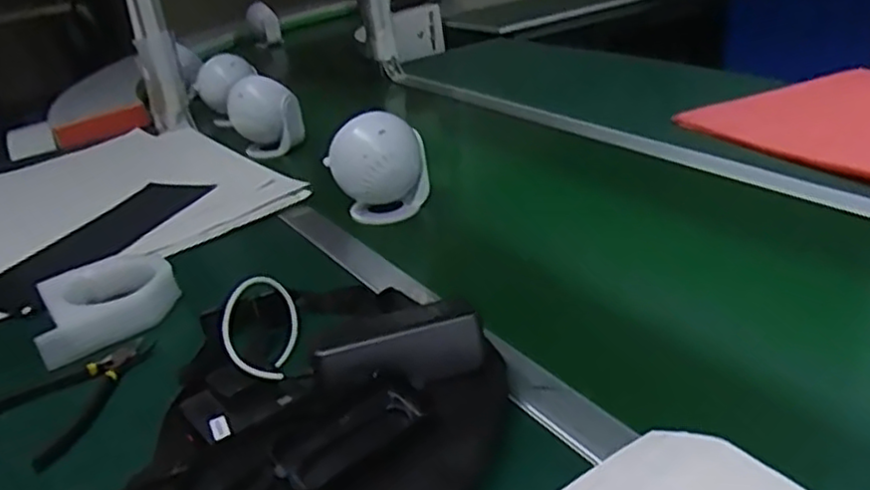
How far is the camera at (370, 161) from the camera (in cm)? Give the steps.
Opposite edges: (376, 110), (376, 224)
Actual span ≈ 13.6 cm
Span in pixels = 224 - 110 = 114 px
Focal length ≈ 720 px
Depth = focal length · actual span / span in pixels = 720 · 13.6 / 114 = 85.9 cm
